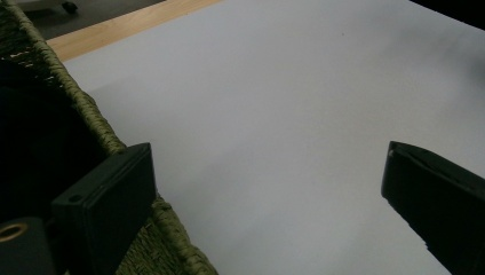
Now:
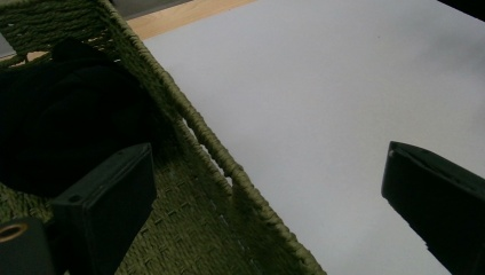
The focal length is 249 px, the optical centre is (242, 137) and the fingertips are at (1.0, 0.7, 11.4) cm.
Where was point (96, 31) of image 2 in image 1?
[18, 45]
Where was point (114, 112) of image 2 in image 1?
[33, 142]
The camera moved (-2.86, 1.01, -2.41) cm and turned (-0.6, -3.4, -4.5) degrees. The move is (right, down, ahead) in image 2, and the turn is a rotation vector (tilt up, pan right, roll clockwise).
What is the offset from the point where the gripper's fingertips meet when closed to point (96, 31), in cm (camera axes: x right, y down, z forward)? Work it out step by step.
Match in image 1: (18, 45)
Lens distortion: small
Corrected for the turn = (18, 45) rotated by (0.6, 3.4, 4.5) degrees = (50, 31)
Disparity in x = 50 - 96 = -46 px
Pixels from centre = 50 - 242 = -192 px
Depth = (focal length * move right - pixels from centre * move ahead) / disparity = (249 * (-2.86) - (-192) * (-2.41)) / (-46) = (-712.14 - 462.72) / (-46) = -1174.86 / (-46) = 25.5 cm
Right of the camera: about -15.2 cm
Down from the camera: about -11.0 cm
From the fingertips = (right, down, depth) - fingertips = (-15.2, -11.0, 25.5) - (1.0, 0.7, 11.4) = (-16.2, -11.7, 14.1) cm
Between the fingers? no
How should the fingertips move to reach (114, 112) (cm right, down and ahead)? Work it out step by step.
Match in image 1: (33, 142)
Lens distortion: small
Corrected for the turn = (33, 142) rotated by (0.6, 3.4, 4.5) degrees = (57, 124)
Disparity in x = 57 - 114 = -57 px
Pixels from centre = 57 - 242 = -185 px
Depth = (focal length * move right - pixels from centre * move ahead) / disparity = (249 * (-2.86) - (-185) * (-2.41)) / (-57) = (-712.14 - 445.85) / (-57) = -1157.99 / (-57) = 20.3 cm
Right of the camera = (x - centre x) * depth / focal length = (114 - 242) * 20.3 / 249 = -10.4 cm
Down from the camera = (y - centre y) * depth / focal length = (112 - 137) * 20.3 / 249 = -2.0 cm
From the fingertips = (right, down, depth) - fingertips = (-10.4, -2.0, 20.3) - (1.0, 0.7, 11.4) = (-11.4, -2.7, 8.9) cm
Between the fingers? no
